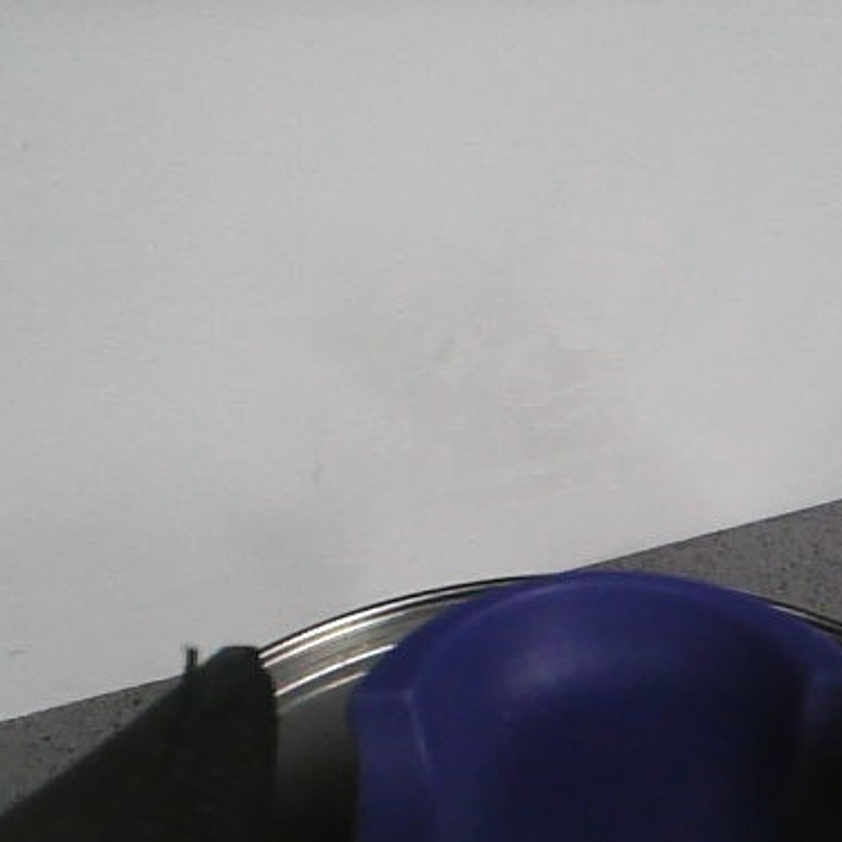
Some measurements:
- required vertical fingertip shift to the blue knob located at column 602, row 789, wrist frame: down by 0.8 centimeters
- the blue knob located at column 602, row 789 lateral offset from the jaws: right by 0.2 centimeters
